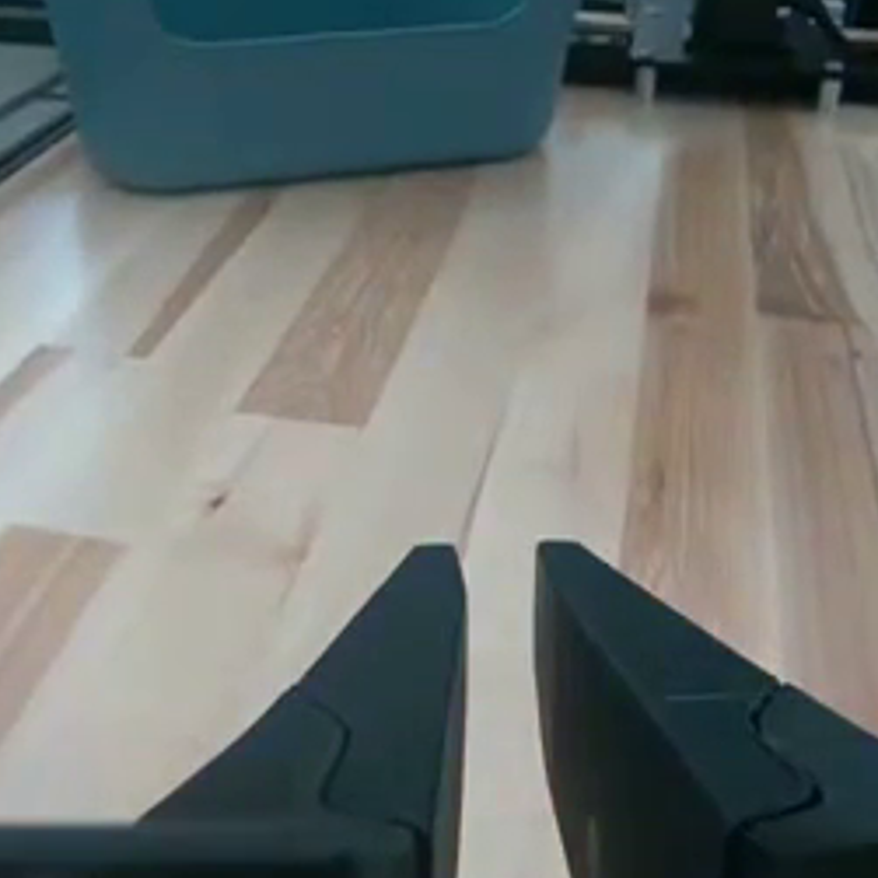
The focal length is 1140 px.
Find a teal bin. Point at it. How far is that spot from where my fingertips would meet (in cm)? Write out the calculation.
Where the fingertips would meet: pixel (498, 581), depth: about 10.9 cm
Teal bin: pixel (351, 43), depth: about 52.3 cm
Ahead = object depth - fingertip depth = 52.3 - 10.9 = 41.4 cm
Right of the fingertips: about -2.7 cm
Down from the fingertips: about -17.7 cm
Straight-line distance = sqrt(ahead^2 + right^2 + down^2) = sqrt(41.4^2 + (-2.7)^2 + (-17.7)^2) = 45.1 cm
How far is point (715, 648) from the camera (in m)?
0.08
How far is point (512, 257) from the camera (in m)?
0.50
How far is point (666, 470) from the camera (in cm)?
36.3
